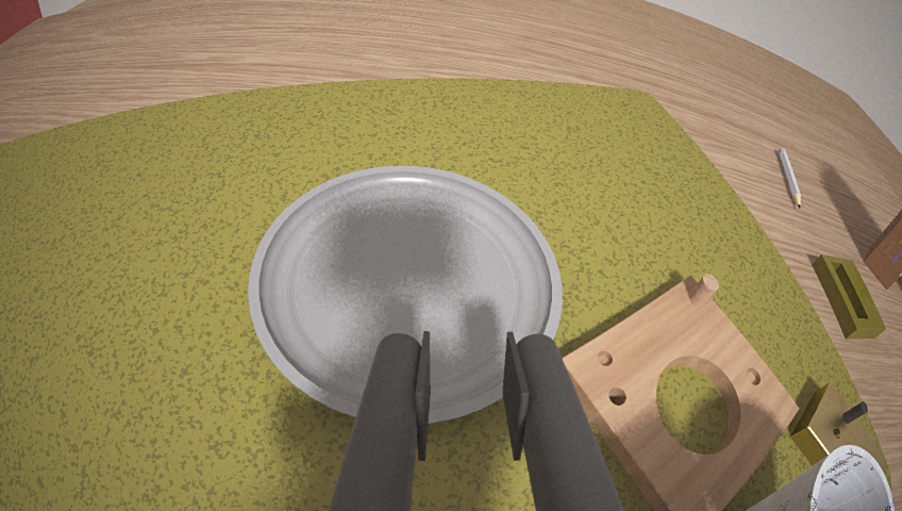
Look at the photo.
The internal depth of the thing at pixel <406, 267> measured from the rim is 1 cm.
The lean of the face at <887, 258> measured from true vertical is 0 degrees.
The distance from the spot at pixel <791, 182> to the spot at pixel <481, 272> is 32 cm.
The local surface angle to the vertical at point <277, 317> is 62 degrees.
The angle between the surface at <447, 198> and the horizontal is 22 degrees.
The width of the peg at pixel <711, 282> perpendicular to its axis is 1 cm.
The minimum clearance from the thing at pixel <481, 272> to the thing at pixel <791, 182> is 26 cm.
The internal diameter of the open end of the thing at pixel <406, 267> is 13 cm.
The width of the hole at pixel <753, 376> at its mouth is 1 cm.
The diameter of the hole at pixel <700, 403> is 5 cm.
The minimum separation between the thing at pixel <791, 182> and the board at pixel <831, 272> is 6 cm.
